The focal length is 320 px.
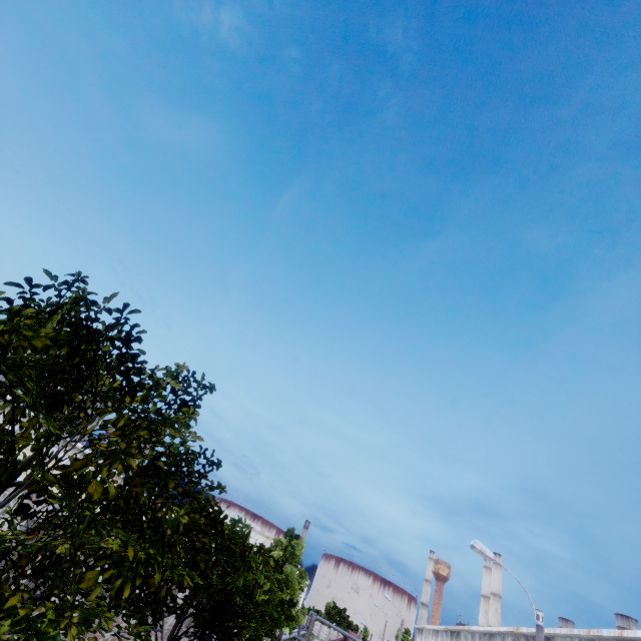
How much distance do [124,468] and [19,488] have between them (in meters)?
1.11

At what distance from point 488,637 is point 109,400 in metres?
35.1

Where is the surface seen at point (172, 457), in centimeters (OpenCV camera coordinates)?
(-229, 212, 498)

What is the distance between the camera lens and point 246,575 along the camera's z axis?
11312 millimetres

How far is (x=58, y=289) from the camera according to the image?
524 centimetres

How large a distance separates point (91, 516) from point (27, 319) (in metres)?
2.67

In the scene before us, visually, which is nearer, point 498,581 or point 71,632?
point 71,632

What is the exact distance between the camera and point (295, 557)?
2661 cm

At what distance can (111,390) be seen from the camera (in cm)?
480

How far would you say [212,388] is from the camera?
7590 mm

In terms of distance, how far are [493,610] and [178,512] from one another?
10049 centimetres

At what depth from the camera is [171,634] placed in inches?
463

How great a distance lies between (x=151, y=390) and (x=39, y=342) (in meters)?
2.29

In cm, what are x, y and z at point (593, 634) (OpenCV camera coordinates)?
(1205, 1386, 1415)

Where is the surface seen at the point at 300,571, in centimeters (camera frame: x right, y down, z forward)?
(-229, 2940, 3756)

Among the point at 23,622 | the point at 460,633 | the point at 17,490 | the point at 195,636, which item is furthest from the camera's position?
the point at 460,633

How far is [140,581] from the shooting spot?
400cm

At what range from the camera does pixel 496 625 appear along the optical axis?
230 feet

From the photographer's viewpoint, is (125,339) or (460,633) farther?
(460,633)

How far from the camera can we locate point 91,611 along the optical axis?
3891 mm

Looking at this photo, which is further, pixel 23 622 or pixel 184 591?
pixel 184 591

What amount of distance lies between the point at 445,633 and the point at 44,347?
48053 mm

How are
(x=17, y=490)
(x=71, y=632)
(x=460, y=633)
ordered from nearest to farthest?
(x=71, y=632), (x=17, y=490), (x=460, y=633)
